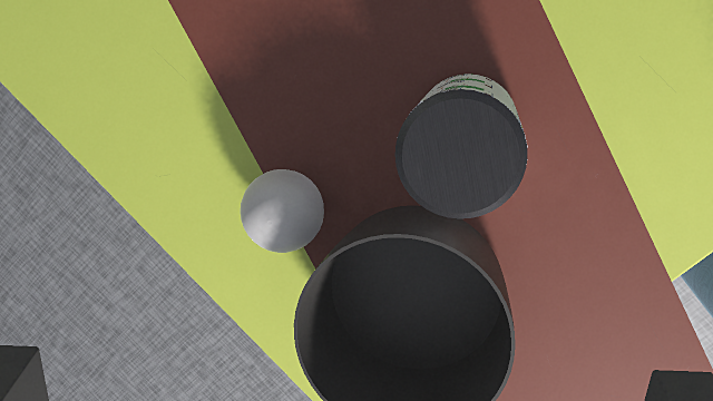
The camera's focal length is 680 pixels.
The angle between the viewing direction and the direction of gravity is 18°.
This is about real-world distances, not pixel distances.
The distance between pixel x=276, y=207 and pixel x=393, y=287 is 4.4 in.
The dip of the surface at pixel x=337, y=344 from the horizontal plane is 86°.
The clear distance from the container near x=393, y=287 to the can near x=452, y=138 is 1.0 in.
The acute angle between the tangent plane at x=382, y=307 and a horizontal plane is 0°.
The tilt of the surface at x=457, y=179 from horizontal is 0°.
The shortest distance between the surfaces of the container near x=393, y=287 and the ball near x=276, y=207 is 0.6 in.
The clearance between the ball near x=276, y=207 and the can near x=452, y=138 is 2.9 in.
